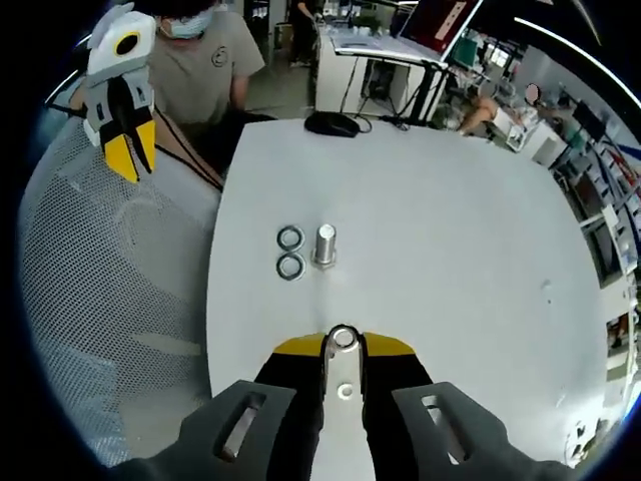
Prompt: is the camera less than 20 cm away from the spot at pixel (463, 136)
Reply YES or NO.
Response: NO

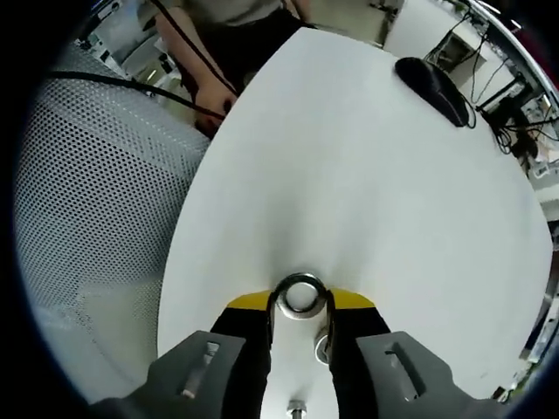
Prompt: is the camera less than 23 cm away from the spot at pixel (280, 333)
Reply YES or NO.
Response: YES

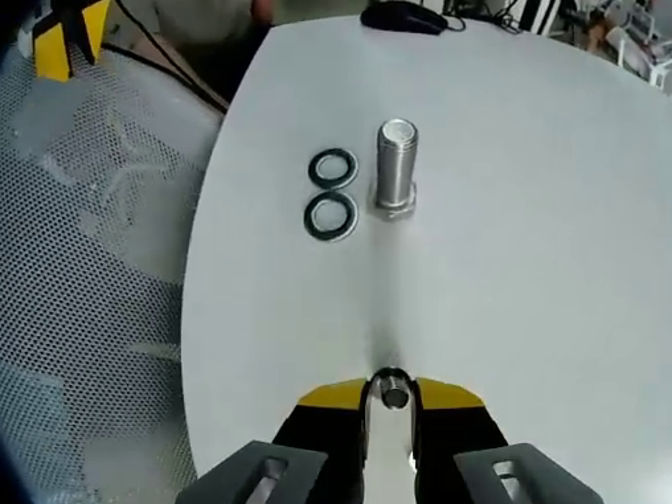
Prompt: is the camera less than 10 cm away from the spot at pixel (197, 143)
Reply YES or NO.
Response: NO

